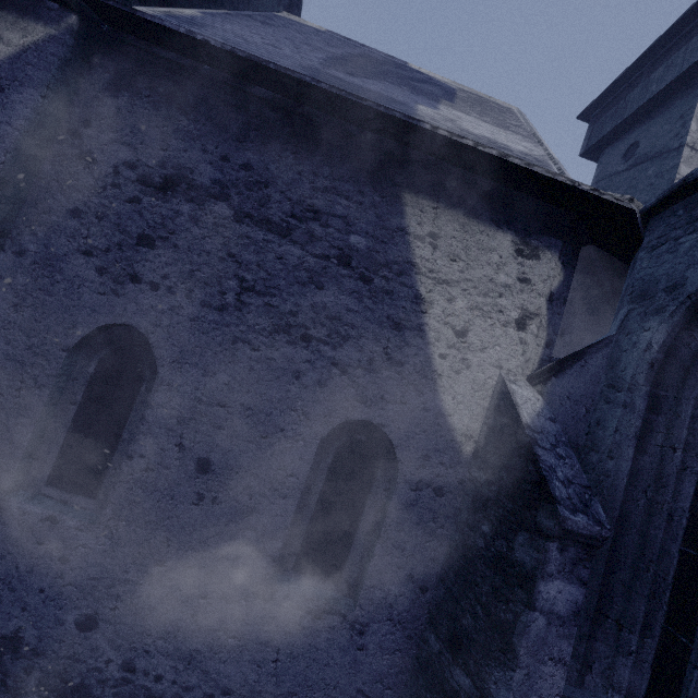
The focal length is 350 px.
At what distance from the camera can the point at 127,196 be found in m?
3.94

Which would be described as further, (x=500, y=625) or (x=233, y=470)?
(x=233, y=470)

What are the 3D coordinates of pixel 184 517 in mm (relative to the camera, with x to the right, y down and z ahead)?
(-1772, 1819, 3768)

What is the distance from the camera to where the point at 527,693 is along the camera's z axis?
9.55 feet

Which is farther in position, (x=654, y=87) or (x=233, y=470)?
(x=654, y=87)

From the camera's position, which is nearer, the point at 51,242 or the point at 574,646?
the point at 574,646

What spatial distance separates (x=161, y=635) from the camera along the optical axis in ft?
12.1

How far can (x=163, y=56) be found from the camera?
407cm

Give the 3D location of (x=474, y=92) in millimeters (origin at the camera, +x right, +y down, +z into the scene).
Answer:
(2961, -6037, 8203)

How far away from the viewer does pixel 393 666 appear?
3814 millimetres

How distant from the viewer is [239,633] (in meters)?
3.73

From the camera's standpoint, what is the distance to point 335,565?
13.3 ft

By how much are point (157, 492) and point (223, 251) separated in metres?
2.74

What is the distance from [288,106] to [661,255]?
4.44 m

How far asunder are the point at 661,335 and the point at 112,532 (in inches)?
232

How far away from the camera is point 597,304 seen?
5.55 m

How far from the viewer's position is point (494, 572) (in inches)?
131

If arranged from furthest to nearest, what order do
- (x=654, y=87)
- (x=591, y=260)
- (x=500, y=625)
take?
(x=654, y=87) > (x=591, y=260) > (x=500, y=625)

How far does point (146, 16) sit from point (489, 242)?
4337 mm

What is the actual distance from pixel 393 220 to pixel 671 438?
3481 mm

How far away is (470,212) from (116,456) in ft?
16.4

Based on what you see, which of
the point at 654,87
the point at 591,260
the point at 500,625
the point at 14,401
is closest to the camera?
the point at 500,625

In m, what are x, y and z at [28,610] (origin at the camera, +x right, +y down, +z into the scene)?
(-3.31, 2.70, 3.61)
